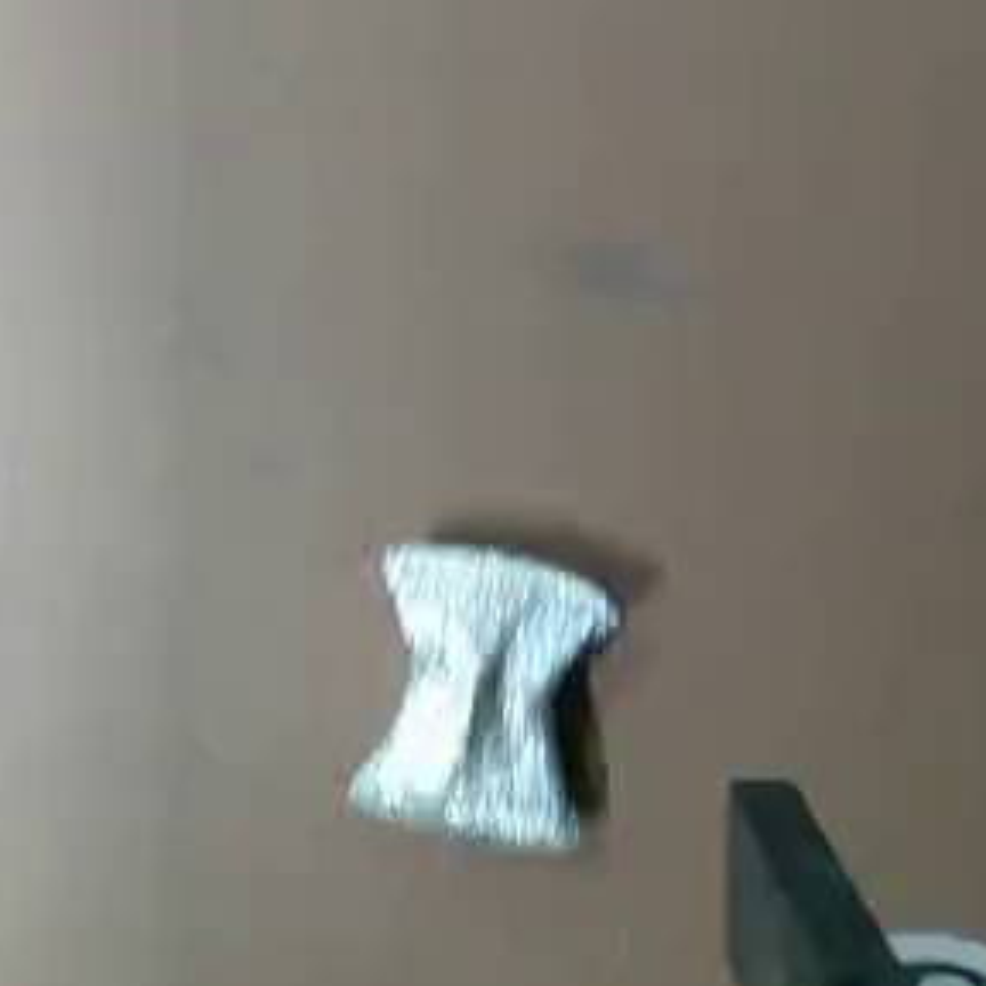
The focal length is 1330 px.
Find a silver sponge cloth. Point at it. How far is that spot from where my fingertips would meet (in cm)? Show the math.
Where the fingertips would meet: at (346, 795), depth ≈ 15.6 cm
Silver sponge cloth: at (494, 617), depth ≈ 52.3 cm
Forward = object depth - fingertip depth = 52.3 - 15.6 = 36.7 cm
Right of the fingertips ≈ 3.8 cm
Down from the fingertips ≈ 5.8 cm
Straight-line distance = √(forward² + right² + down²) = √(36.7² + 3.8² + 5.8²) = 37.3 cm
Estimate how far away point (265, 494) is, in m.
0.537
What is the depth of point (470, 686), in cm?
52.3
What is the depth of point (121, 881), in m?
0.558
